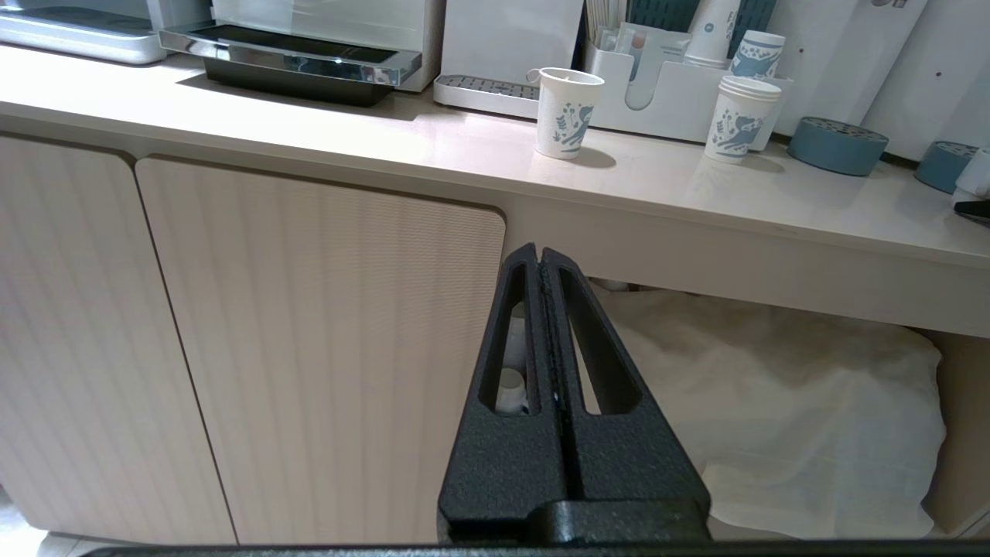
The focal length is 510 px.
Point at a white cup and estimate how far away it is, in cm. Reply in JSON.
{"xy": [568, 86], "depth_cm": 54.0}
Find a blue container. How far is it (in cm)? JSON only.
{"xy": [840, 148], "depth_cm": 70.8}
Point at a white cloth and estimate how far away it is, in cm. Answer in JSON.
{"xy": [795, 391], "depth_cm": 79.3}
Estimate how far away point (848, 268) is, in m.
0.553
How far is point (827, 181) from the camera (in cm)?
68.0
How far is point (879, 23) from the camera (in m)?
0.710
